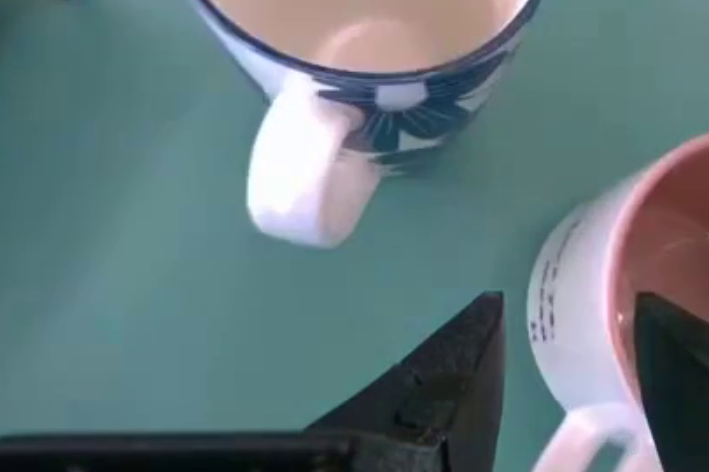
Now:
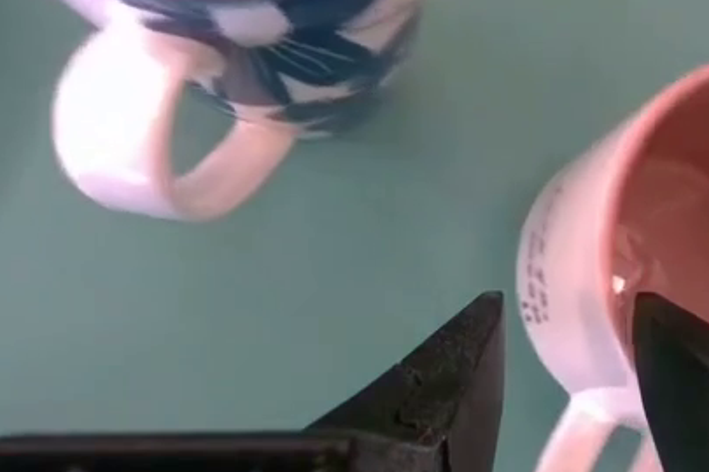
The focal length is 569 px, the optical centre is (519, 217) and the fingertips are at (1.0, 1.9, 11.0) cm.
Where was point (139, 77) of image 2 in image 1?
[312, 134]
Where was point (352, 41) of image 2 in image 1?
[461, 106]
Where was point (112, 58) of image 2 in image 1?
[292, 118]
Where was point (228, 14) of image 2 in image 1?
[385, 89]
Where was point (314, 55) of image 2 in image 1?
[431, 116]
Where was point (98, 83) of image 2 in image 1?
[284, 136]
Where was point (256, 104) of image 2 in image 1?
[367, 151]
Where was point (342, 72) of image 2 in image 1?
[443, 128]
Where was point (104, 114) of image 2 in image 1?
[284, 162]
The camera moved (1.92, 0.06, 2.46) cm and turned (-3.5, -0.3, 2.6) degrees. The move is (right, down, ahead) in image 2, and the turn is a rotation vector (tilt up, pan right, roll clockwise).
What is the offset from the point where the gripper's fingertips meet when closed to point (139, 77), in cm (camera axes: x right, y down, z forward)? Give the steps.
In image 1: (312, 134)
Lens distortion: small
With the camera's turn undone = (312, 134) rotated by (3.5, 0.3, -2.6) degrees = (309, 108)
Disparity in x = 309 - 139 = 170 px
Pixels from centre = 309 - 519 = -210 px
Depth = (focal length * move right - pixels from centre * move ahead) / disparity = (569 * 1.92 - (-210) * 2.46) / 170 = (1092.48 - (-516.6)) / 170 = 1609.08 / 170 = 9.5 cm
Right of the camera = (x - centre x) * depth / focal length = (139 - 519) * 9.5 / 569 = -6.3 cm
Down from the camera = (y - centre y) * depth / focal length = (77 - 217) * 9.5 / 569 = -2.3 cm
From the fingertips = (right, down, depth) - fingertips = (-6.3, -2.3, 9.5) - (1.0, 1.9, 11.0) = (-7.3, -4.2, -1.5) cm
Between the fingers? no
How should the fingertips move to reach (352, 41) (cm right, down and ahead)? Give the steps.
In image 1: (461, 106)
Lens distortion: small
With the camera's turn undone = (461, 106) rotated by (3.5, 0.3, -2.6) degrees = (457, 72)
Disparity in x = 457 - 352 = 105 px
Pixels from centre = 457 - 519 = -62 px
Depth = (focal length * move right - pixels from centre * move ahead) / disparity = (569 * 1.92 - (-62) * 2.46) / 105 = (1092.48 - (-152.52)) / 105 = 1245 / 105 = 11.9 cm
Right of the camera = (x - centre x) * depth / focal length = (352 - 519) * 11.9 / 569 = -3.5 cm
Down from the camera = (y - centre y) * depth / focal length = (41 - 217) * 11.9 / 569 = -3.7 cm
From the fingertips = (right, down, depth) - fingertips = (-3.5, -3.7, 11.9) - (1.0, 1.9, 11.0) = (-4.5, -5.6, 0.9) cm
Between the fingers? no
